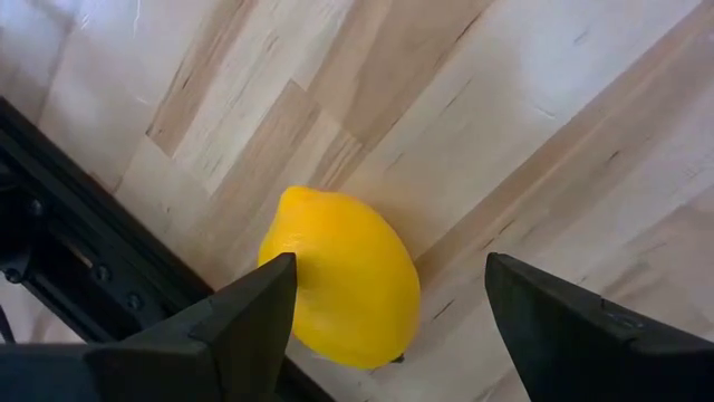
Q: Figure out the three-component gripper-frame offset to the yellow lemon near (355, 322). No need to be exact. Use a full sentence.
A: The move that takes the tool tip to the yellow lemon, in its own frame, is 12 millimetres left, 20 millimetres down and 0 millimetres forward.
